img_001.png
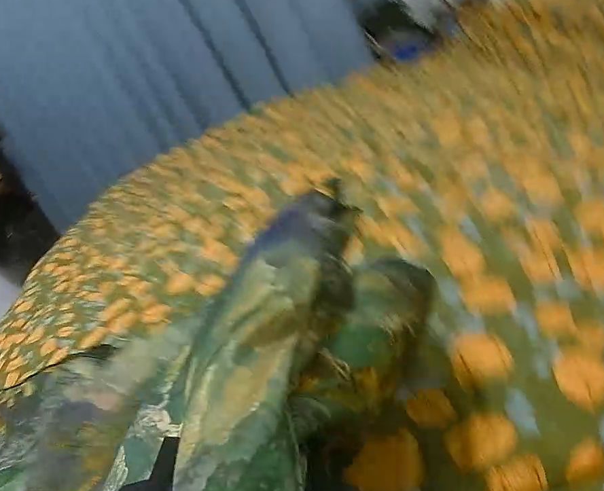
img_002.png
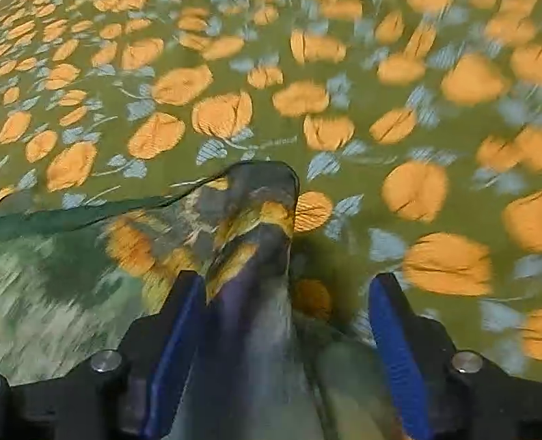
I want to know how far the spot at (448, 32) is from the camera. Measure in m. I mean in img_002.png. approx. 0.31 m
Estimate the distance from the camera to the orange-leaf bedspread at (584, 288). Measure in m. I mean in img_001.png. approx. 0.26 m
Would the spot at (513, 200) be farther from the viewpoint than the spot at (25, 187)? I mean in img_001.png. no
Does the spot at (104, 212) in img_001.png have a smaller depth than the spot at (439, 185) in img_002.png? no
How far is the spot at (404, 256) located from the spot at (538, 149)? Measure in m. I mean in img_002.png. approx. 0.12 m
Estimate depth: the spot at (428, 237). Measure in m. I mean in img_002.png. approx. 0.21 m
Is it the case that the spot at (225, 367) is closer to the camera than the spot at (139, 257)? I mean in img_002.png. yes
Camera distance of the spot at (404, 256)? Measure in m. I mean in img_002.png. approx. 0.20 m
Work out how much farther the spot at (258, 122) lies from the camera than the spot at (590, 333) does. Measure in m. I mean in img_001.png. approx. 1.20 m
